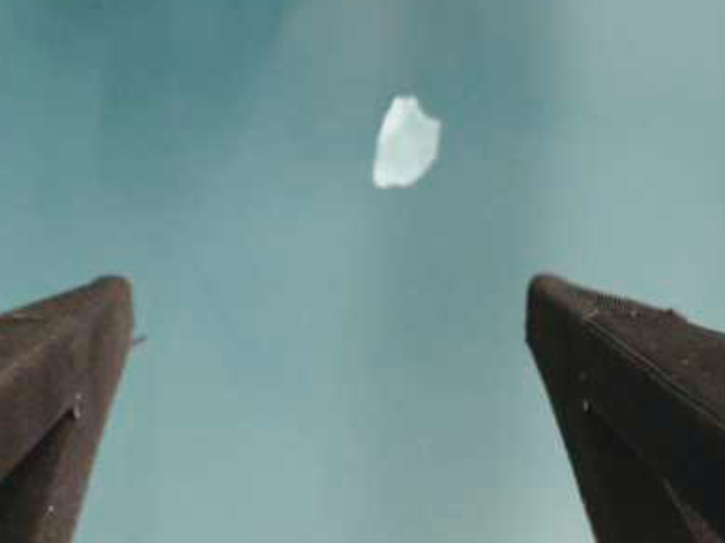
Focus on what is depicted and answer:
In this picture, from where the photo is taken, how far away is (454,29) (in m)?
0.246

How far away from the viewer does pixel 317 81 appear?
9.64 inches

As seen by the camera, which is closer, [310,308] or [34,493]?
[34,493]

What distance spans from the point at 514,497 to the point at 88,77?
0.123 metres

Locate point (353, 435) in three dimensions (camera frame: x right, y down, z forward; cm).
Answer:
(-0.2, 3.4, 24.6)

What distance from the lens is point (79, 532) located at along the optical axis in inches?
9.58

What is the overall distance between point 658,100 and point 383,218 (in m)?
0.063

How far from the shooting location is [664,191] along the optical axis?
0.250 metres

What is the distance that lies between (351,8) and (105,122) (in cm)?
5.6

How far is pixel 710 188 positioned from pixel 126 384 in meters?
0.128

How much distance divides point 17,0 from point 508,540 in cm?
15.0

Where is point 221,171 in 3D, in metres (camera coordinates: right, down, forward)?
(-0.029, -0.021, 0.244)

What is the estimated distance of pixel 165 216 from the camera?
24.4cm

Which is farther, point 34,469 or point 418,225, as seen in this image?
point 418,225

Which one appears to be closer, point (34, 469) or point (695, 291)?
point (34, 469)

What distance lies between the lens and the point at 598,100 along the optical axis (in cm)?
24.9

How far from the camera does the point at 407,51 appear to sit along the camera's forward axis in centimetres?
24.6

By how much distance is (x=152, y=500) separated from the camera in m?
0.244

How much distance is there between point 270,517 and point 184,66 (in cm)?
9.4

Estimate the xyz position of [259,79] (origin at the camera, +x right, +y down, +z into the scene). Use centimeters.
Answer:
(-2.1, -3.9, 24.4)

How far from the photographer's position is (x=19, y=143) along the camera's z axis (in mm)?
242
